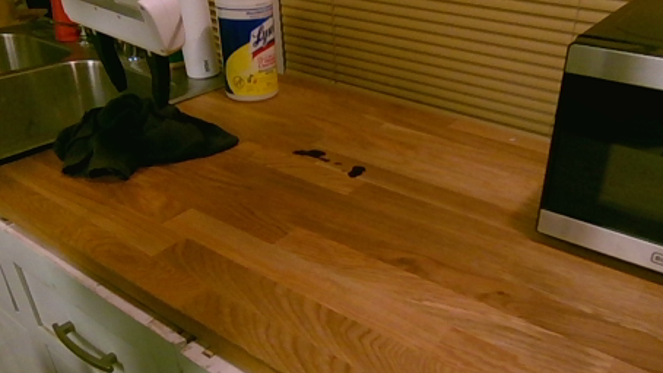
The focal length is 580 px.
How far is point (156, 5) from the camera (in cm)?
67.2
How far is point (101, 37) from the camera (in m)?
0.775
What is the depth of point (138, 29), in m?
0.707
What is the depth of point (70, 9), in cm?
76.5
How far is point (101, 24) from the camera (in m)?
0.744
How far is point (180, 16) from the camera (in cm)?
70.0
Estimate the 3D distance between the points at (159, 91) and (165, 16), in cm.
12.2
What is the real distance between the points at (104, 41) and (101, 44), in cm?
0.6
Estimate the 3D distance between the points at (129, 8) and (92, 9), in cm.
7.6
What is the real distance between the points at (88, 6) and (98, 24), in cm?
2.3
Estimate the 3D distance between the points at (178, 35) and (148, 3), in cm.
5.3
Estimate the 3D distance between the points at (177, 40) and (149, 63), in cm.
6.4
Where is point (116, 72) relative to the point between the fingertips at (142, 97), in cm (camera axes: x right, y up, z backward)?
-3.5, 3.4, 0.6
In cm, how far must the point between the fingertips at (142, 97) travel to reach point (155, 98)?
5.1
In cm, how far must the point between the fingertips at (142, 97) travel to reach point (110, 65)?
5.9
